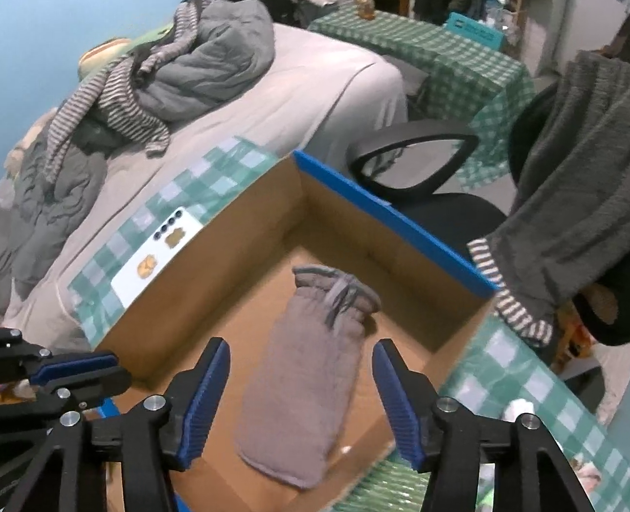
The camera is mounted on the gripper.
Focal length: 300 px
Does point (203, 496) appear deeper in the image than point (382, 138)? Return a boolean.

false

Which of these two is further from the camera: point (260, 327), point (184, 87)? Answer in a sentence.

Point (184, 87) is the farther one.

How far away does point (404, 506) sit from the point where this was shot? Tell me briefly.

Depth: 19.2 cm.

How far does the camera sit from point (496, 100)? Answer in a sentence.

Point (496, 100) sits about 99.7 cm away.

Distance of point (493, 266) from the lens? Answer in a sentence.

It's 52.3 cm away.

